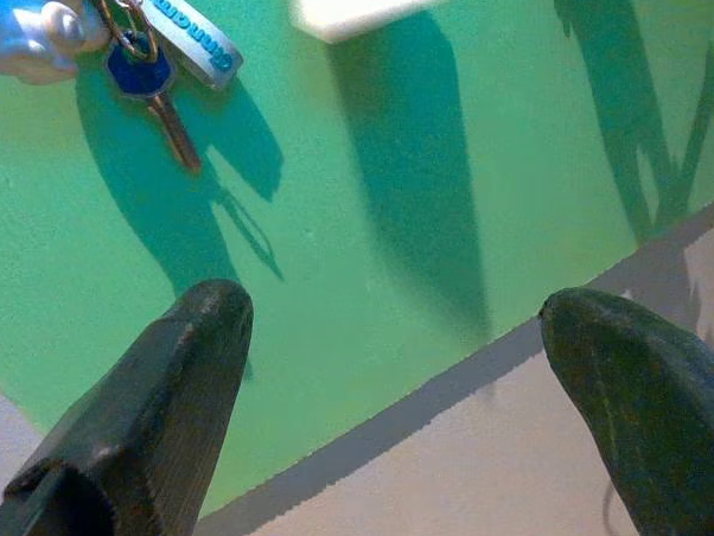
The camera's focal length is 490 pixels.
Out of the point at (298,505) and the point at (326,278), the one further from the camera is the point at (298,505).
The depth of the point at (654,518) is 2.8 inches.
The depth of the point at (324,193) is 8.6 inches.
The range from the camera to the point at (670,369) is 2.6 inches.
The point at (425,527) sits 15.4 inches from the camera.
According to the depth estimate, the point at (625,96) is 10.8 inches from the camera.
